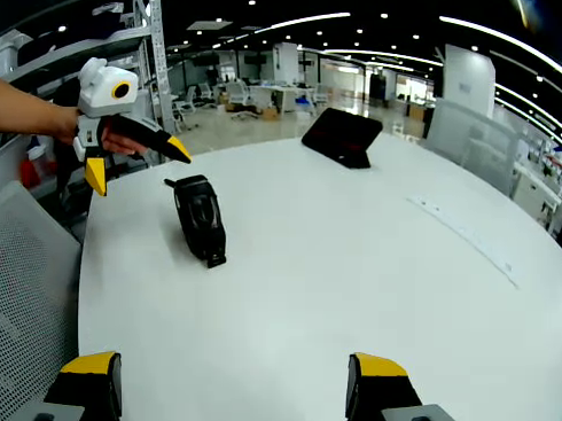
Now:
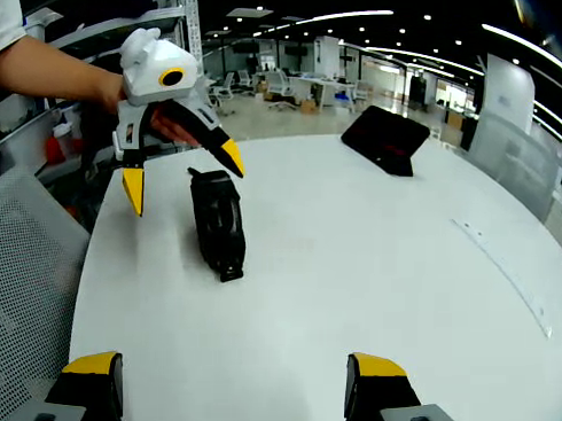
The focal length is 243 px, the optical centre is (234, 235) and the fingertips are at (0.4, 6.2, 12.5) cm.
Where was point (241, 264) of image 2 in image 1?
[223, 251]
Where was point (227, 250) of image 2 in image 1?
[211, 241]
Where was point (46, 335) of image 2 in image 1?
[50, 340]
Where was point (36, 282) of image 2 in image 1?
[37, 290]
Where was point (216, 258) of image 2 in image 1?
[201, 248]
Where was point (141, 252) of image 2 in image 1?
[133, 254]
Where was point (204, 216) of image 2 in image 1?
[189, 212]
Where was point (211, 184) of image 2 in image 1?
[192, 186]
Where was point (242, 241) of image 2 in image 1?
[223, 232]
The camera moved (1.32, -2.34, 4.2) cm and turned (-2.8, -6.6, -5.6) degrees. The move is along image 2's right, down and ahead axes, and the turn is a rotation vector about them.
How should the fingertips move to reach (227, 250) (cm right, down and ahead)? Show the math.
Match in image 1: (211, 241)
Lens distortion: small
Corrected for the turn = (211, 241) rotated by (2.8, 6.6, 5.6) degrees = (239, 228)
Parallax in y = 228 - 250 = -22 px
Pixels from centre = 228 - 235 = -7 px
Depth = (focal length * move down - pixels from centre * move ahead) / parallax = (243 * (-2.34) - (-7) * 4.2) / (-22) = (-568.62 - (-29.4)) / (-22) = -539.22 / (-22) = 24.5 cm
Right of the camera = (x - centre x) * depth / focal length = (227 - 234) * 24.5 / 243 = -0.7 cm
Down from the camera = (y - centre y) * depth / focal length = (250 - 235) * 24.5 / 243 = 1.5 cm
From the fingertips = (right, down, depth) - fingertips = (-0.7, 1.5, 24.5) - (0.4, 6.2, 12.5) = (-1.1, -4.7, 12.0) cm
If I closed now, would that point be between the fingertips? no
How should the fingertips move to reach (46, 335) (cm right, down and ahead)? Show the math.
Match in image 1: (50, 340)
Lens distortion: too large to triangulate
Estimated depth ≈ 19.7 cm
Right of the camera ≈ -21.3 cm
Down from the camera ≈ 11.3 cm
From the fingertips = (right, down, depth) - fingertips = (-21.3, 11.3, 19.7) - (0.4, 6.2, 12.5) = (-21.7, 5.1, 7.2) cm
If I closed now, would that point be between the fingertips? no
